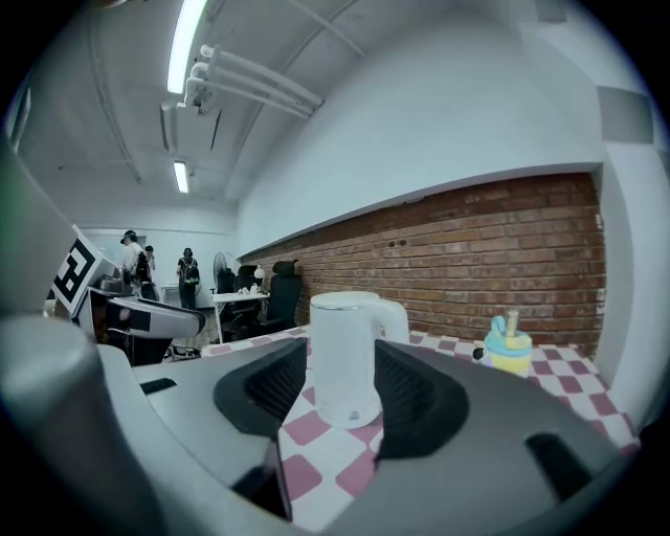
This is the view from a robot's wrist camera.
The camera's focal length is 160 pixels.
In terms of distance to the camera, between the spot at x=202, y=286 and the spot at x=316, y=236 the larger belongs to the spot at x=202, y=286.
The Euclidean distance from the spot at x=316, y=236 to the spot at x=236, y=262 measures 3.65 m.
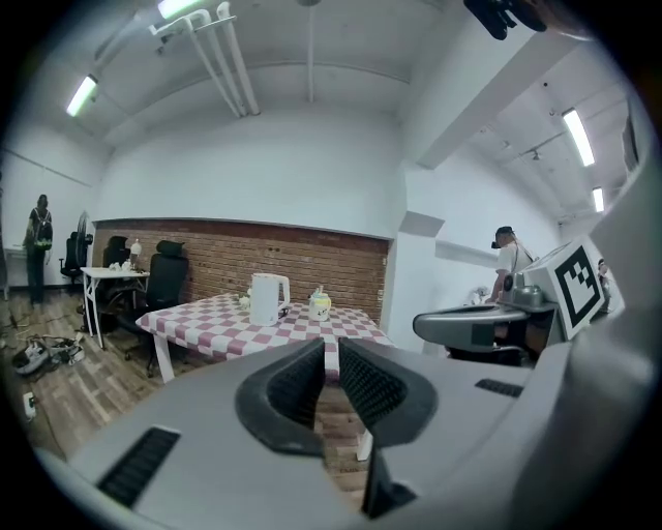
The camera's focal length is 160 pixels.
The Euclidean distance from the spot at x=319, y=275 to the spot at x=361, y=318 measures 0.57 m.
